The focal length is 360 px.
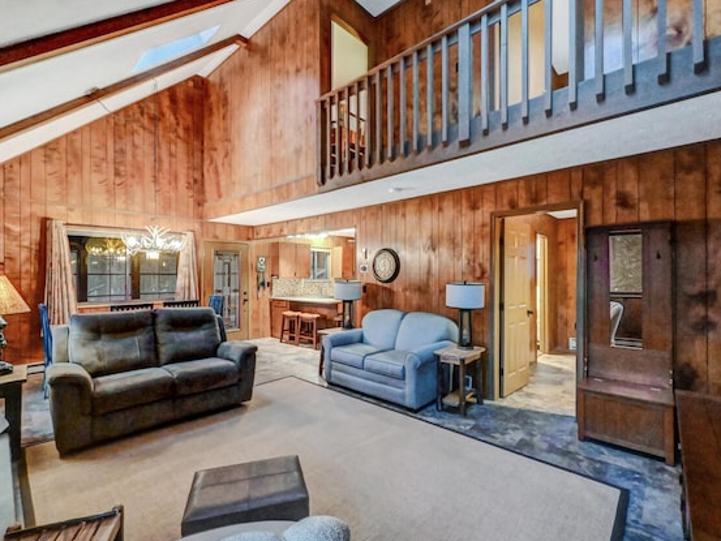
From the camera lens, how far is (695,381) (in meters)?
2.83

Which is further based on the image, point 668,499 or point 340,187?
point 340,187

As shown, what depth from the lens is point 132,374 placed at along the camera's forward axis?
10.7 ft

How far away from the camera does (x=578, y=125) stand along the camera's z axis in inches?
95.0

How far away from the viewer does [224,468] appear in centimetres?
188

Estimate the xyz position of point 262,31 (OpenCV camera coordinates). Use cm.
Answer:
(-155, -377, 566)

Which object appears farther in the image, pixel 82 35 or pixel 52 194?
pixel 52 194

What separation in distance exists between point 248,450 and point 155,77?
5252 millimetres

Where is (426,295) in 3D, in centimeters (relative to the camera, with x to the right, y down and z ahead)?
(86, 32, 461)

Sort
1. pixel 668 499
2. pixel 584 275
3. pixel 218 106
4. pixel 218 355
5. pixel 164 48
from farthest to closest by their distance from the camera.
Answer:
pixel 218 106 → pixel 164 48 → pixel 218 355 → pixel 584 275 → pixel 668 499

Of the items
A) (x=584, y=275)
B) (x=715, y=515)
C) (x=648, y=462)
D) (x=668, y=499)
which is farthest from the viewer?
(x=584, y=275)

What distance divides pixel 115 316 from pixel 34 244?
9.65ft

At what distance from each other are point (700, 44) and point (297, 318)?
20.6ft

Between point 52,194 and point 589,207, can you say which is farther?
point 52,194

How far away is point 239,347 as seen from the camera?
149 inches

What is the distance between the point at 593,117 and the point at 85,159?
6.79m

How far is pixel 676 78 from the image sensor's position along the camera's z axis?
80.4 inches

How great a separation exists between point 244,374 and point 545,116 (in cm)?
354

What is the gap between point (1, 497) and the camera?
225 centimetres

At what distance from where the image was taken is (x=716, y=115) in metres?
2.31

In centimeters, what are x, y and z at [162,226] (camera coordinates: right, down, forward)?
(-360, -80, 646)

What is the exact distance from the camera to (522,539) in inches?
74.1

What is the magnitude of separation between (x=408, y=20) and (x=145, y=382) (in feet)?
18.6
